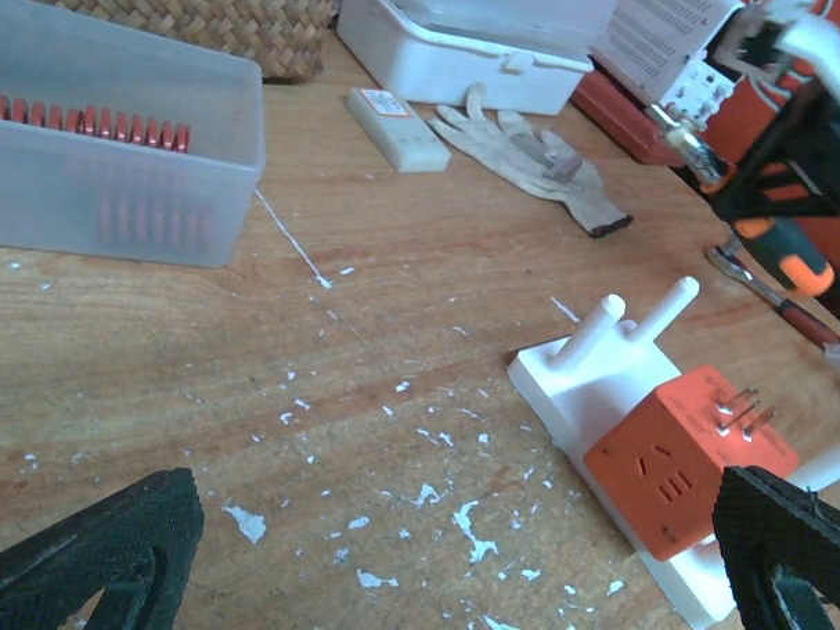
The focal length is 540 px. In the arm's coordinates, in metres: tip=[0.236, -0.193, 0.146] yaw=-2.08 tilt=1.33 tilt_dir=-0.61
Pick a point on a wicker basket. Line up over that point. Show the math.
Wicker basket: at (266, 14)
Spot straight below the gripper: below the image
Gap right in the image ≈ -0.127 m
Gap up in the image ≈ 0.377 m
Image right, in the arm's axes = (cos(yaw), sin(yaw)) = (cos(-2.08), sin(-2.08)) = (-0.487, -0.873)
Image up, in the arm's axes = (-sin(yaw), cos(yaw)) = (0.873, -0.487)
Move = gap right × image right + gap up × image up = -0.127 × (-0.487, -0.873) + 0.377 × (0.873, -0.487) = (0.391, -0.073) m
Target = tip + move = (0.236, -0.193) + (0.391, -0.073) = (0.627, -0.266) m
Length of the move = √(0.391² + (-0.073)²) = 0.398 m
Lined up before moving (within 0.02 m)? 0.398 ≥ 0.02, so no
